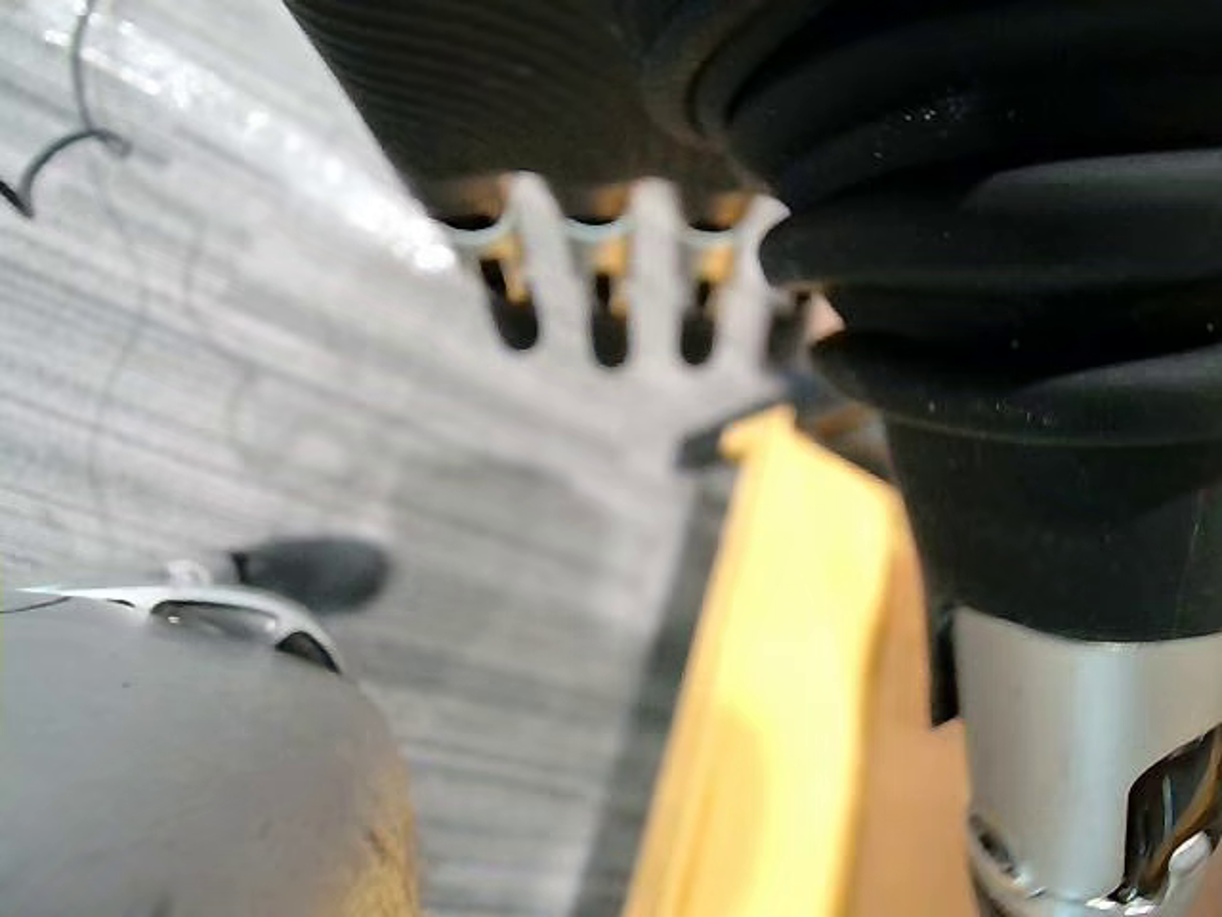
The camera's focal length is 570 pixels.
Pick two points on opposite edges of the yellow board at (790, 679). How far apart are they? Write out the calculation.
True span ≈ 15.7 cm
Edges: (690, 659), (872, 696)
Apparent span = √((872 − 690)² + (696 − 659)²) = 186 px
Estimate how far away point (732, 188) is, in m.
0.100
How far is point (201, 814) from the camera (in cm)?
11.4
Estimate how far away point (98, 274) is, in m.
0.461
